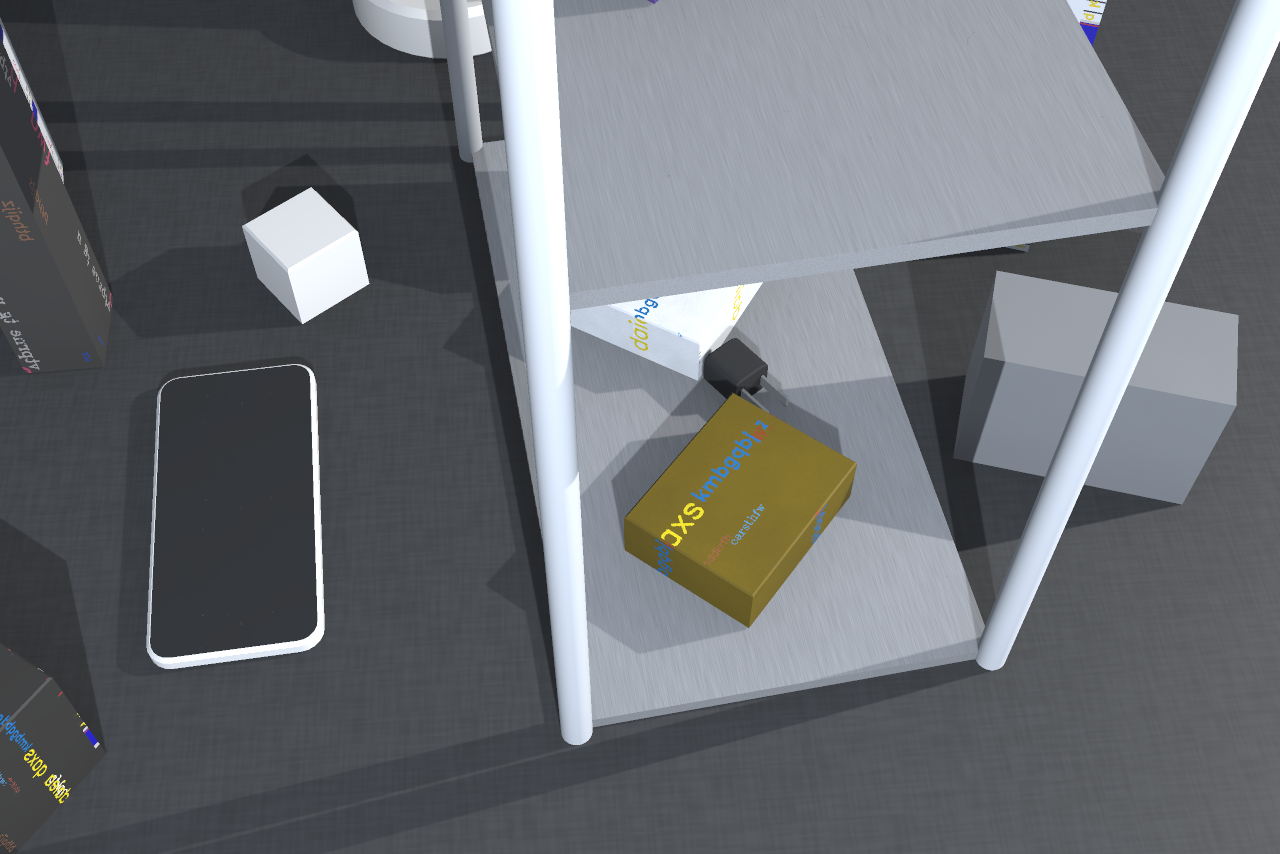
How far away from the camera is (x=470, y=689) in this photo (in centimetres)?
63.7

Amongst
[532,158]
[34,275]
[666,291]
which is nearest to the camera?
[532,158]

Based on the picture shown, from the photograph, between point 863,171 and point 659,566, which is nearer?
point 863,171

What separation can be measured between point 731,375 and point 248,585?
0.239 meters

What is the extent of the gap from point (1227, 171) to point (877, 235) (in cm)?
48.7

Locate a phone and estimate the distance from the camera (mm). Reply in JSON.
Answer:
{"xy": [235, 518], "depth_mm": 677}

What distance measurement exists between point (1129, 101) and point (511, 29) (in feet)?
2.040

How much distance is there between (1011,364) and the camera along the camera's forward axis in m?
0.645

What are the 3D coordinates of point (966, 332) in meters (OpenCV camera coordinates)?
(0.164, -0.048, 0.753)

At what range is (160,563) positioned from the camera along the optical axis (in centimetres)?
66.3

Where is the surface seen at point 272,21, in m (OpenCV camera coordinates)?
(-0.219, -0.241, 0.890)

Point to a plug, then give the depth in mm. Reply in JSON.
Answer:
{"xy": [739, 373], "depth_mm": 704}

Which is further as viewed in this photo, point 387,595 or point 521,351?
point 521,351

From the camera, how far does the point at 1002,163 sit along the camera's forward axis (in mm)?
431

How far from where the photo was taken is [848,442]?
0.704 meters

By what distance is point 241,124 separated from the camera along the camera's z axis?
2.752 ft

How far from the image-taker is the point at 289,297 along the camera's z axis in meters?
0.744

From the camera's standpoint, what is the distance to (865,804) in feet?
1.995

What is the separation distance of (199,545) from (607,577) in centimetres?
18.3
